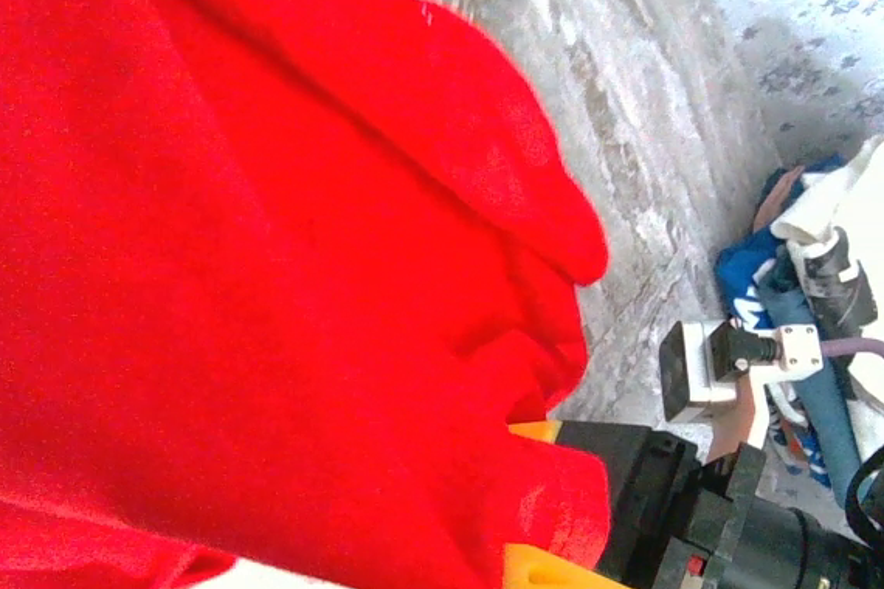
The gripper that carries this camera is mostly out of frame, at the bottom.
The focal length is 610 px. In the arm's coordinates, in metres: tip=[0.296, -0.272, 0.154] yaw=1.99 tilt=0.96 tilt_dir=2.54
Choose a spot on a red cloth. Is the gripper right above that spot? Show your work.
Red cloth: pixel (292, 234)
Spot straight below the gripper: (140, 469)
Offset right in the image ≈ 0.049 m
Offset up in the image ≈ 0.077 m
Image right, in the arm's axes = (cos(yaw), sin(yaw)) = (cos(1.99), sin(1.99)) = (-0.407, 0.913)
Image up, in the arm's axes = (-sin(yaw), cos(yaw)) = (-0.913, -0.407)
Move = offset right · image right + offset up · image up = 0.049 · (-0.407, 0.913) + 0.077 · (-0.913, -0.407) = (-0.090, 0.013) m
Goal = tip + move = (0.296, -0.272) + (-0.090, 0.013) = (0.206, -0.259) m
Distance to move = √((-0.090)² + 0.013²) = 0.091 m
Lined up (within 0.02 m)? 0.091 ≥ 0.02, so no
